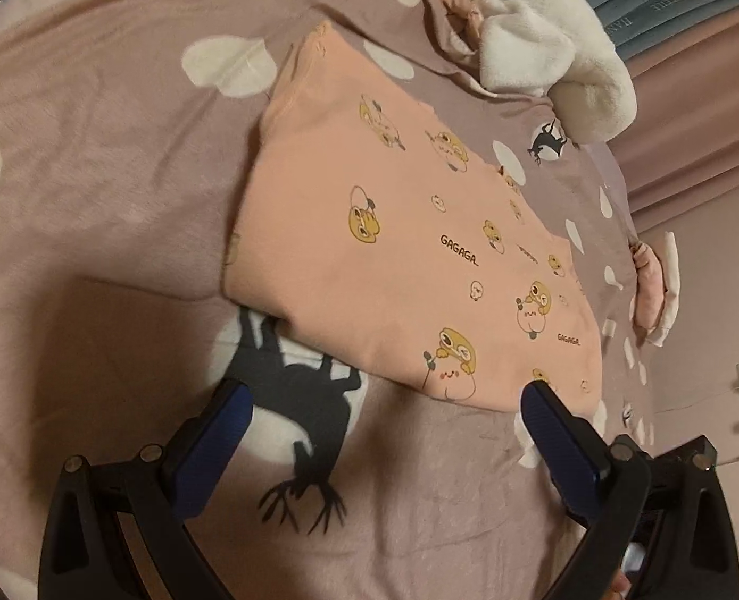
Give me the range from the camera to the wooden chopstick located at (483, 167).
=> The camera can't see the wooden chopstick from here.
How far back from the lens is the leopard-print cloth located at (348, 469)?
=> I don't see a leopard-print cloth.
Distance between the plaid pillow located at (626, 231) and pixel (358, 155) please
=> I don't see any plaid pillow in this image.
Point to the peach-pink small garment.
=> (390, 240)
